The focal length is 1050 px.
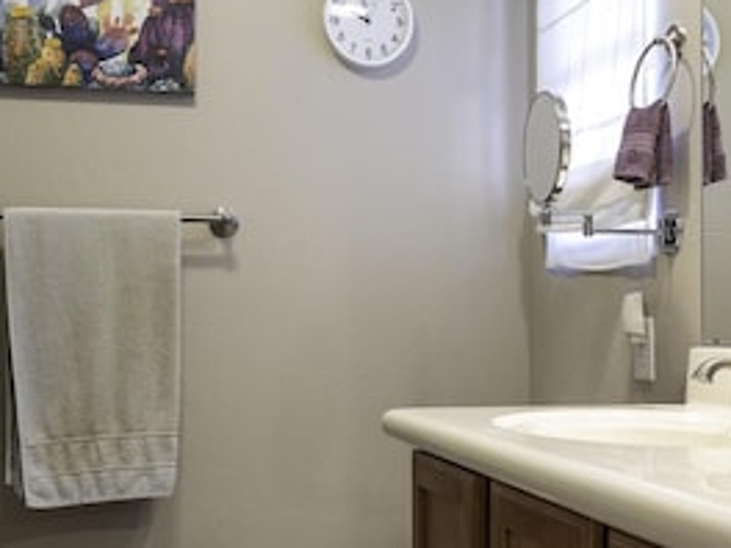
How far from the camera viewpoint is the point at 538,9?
2665 mm

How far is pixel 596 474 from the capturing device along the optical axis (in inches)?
40.3

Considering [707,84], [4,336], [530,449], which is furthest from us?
[4,336]

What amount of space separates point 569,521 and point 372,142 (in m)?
1.59

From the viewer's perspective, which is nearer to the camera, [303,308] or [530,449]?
[530,449]

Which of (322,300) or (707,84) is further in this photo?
(322,300)

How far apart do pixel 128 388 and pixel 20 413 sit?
233mm

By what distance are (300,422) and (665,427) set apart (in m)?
1.16

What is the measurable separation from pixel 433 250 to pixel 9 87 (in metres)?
1.06

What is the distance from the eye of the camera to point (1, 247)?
2.42 meters

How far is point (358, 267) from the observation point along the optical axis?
2.61 metres

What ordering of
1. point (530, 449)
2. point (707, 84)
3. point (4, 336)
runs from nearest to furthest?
point (530, 449)
point (707, 84)
point (4, 336)

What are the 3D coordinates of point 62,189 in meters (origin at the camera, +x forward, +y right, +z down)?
(2.47, -0.69, -0.19)

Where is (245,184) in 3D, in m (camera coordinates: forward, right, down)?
(2.56, -0.29, -0.21)

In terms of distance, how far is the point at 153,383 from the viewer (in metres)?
2.40

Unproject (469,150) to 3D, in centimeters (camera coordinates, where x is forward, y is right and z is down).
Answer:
(269, 27, -31)

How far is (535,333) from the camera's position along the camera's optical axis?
2668 millimetres

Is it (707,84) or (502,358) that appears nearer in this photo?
(707,84)

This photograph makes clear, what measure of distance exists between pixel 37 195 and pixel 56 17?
0.40m

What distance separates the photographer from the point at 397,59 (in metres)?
2.63

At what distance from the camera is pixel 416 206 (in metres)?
2.65

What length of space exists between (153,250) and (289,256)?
1.10 ft

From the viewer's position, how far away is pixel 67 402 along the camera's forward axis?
234cm
